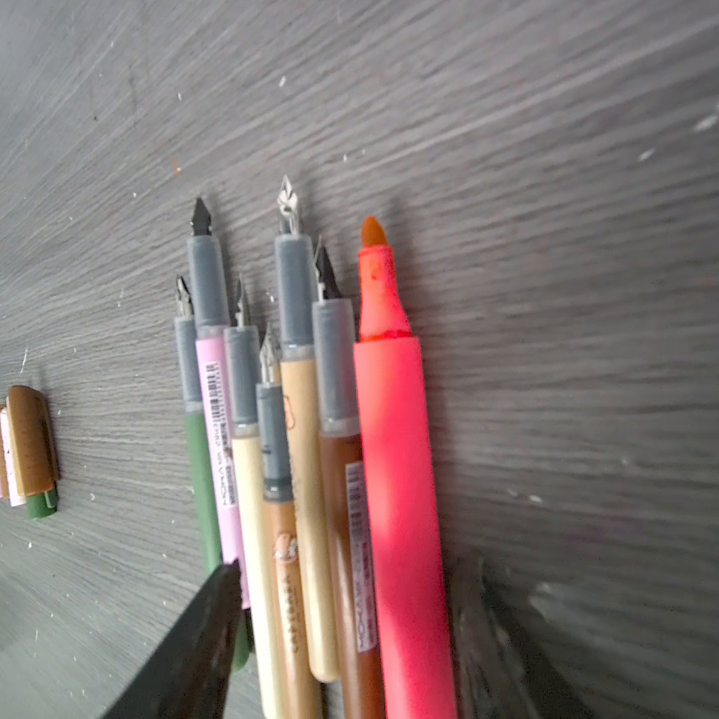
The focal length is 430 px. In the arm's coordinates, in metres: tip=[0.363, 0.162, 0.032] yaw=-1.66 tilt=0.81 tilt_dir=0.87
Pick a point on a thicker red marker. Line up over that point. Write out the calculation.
Thicker red marker: pixel (394, 482)
Where the gripper would land: (369, 569)
Offset right in the picture ≈ 0.009 m
Offset up in the picture ≈ 0.022 m
Picture right, in the arm's axes = (cos(yaw), sin(yaw)) = (cos(-1.66), sin(-1.66)) = (-0.089, -0.996)
Picture up, in the arm's axes = (-sin(yaw), cos(yaw)) = (0.996, -0.089)
Move = offset right * picture right + offset up * picture up = 0.009 * (-0.089, -0.996) + 0.022 * (0.996, -0.089) = (0.021, -0.011) m
Goal = tip + move = (0.363, 0.162) + (0.021, -0.011) = (0.384, 0.151) m
Length of the move = sqrt(0.021^2 + (-0.011)^2) = 0.024 m
Lined up before the move (within 0.02 m)? 0.024 >= 0.02, so no
